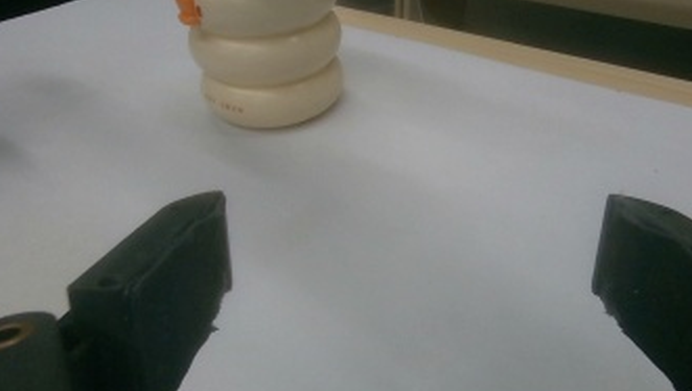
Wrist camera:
In three-dimensional space, how far apart are the point at (x=676, y=53) and the point at (x=473, y=304) (cm)? Reply in plain English.
Between the point at (x=676, y=53) and the point at (x=473, y=304), the distance is 215.2 cm.
How far back from the lens is the point at (x=465, y=256) (cm)? Reply in plain English.
From where the picture was taken, the point at (x=465, y=256) is about 22.7 cm away.
For the point at (x=473, y=304) and the point at (x=676, y=53), whose distance to the camera is larger? Reply in plain English.
Ranking the point at (x=473, y=304) and the point at (x=676, y=53) by depth, the farther comes out as the point at (x=676, y=53).
